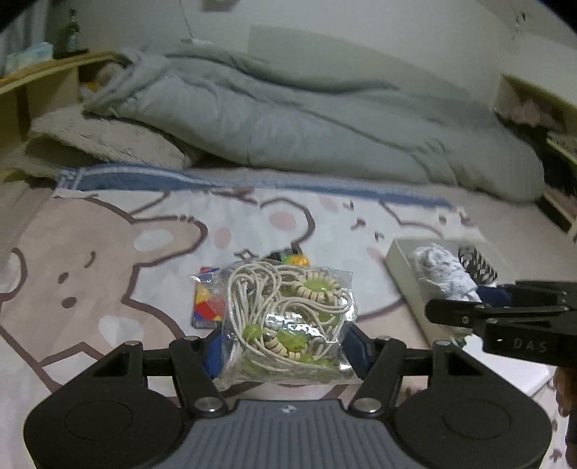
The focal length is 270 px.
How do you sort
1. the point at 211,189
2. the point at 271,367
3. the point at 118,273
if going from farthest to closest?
the point at 211,189
the point at 118,273
the point at 271,367

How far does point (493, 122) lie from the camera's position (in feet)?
3.031

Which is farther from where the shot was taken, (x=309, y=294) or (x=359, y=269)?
(x=359, y=269)

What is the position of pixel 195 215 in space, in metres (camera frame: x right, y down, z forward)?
(-0.155, -0.081, 0.429)

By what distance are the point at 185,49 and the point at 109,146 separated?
44.5 cm

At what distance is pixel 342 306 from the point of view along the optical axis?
149 millimetres

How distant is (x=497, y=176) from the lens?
761mm

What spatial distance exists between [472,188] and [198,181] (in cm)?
91.0

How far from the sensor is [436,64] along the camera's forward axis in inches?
35.23

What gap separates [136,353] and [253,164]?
60.5 centimetres

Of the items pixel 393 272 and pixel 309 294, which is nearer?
pixel 309 294

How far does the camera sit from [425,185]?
72.6 centimetres

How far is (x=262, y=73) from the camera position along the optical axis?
0.702 meters

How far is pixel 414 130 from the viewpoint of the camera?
69.0cm

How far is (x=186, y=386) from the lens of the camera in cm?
6.7

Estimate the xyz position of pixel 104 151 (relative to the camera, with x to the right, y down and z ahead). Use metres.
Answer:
(-0.371, -0.228, 0.416)

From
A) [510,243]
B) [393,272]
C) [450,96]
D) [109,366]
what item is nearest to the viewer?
[109,366]

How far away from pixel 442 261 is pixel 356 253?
0.812 feet

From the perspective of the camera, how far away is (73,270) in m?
0.298

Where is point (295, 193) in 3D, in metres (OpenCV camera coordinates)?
(0.013, -0.129, 0.485)

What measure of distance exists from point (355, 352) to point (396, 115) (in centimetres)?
85.5

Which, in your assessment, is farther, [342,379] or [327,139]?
[327,139]

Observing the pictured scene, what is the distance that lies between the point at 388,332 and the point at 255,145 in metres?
0.493
